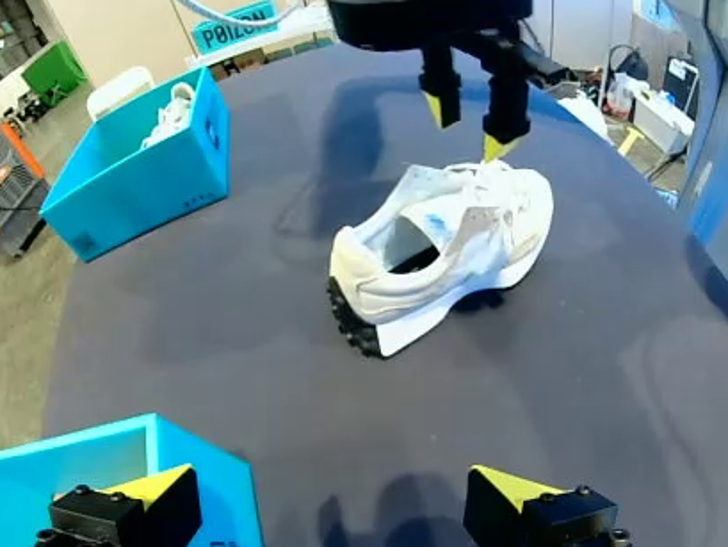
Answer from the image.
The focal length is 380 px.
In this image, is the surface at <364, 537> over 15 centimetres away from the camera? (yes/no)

yes

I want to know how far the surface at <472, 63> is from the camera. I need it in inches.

30.6

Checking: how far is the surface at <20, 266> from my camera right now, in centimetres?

211.7

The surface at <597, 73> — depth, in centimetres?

219.7

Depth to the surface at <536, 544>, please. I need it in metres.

0.060

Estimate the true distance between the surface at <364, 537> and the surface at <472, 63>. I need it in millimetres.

929

